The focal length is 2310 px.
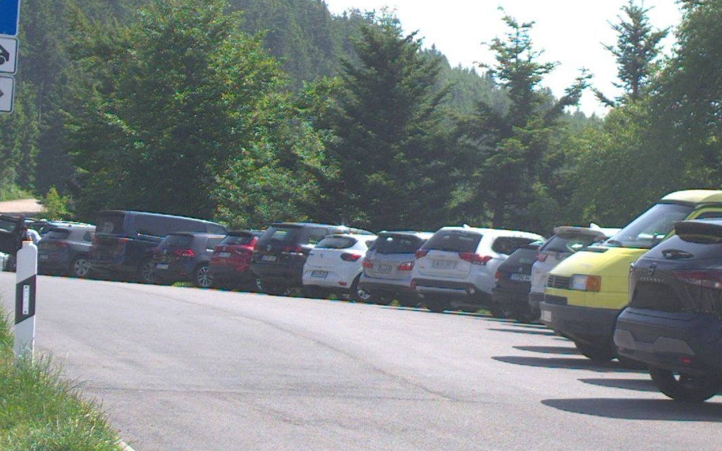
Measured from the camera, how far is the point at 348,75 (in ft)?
240

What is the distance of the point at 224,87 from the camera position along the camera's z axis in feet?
234

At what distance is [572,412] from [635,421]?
65 cm

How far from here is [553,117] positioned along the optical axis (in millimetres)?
64790

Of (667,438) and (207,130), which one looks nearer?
(667,438)

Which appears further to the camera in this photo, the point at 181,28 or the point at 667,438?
the point at 181,28

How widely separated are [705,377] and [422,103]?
45.9 m

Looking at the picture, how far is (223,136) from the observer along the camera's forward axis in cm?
7192

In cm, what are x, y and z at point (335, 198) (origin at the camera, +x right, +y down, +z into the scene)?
(-71, -75, 6418)

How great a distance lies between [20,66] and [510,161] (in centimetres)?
4369

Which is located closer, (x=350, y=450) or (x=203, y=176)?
(x=350, y=450)

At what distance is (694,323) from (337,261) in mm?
32252

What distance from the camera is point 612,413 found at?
1825cm

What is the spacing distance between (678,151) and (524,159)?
1558cm

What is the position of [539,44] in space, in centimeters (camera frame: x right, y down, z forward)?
(504, -508, 6543)

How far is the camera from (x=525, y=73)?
6465 cm

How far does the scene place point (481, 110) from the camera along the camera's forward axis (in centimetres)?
6477

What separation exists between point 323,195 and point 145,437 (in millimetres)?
54140

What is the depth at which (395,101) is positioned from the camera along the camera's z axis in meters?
64.4

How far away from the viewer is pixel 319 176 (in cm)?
6712

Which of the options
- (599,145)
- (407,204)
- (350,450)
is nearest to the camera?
(350,450)

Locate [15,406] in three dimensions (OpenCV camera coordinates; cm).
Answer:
(-206, 107, 1374)

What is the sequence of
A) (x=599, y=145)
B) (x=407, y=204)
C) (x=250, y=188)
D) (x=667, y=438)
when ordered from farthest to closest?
(x=250, y=188), (x=407, y=204), (x=599, y=145), (x=667, y=438)
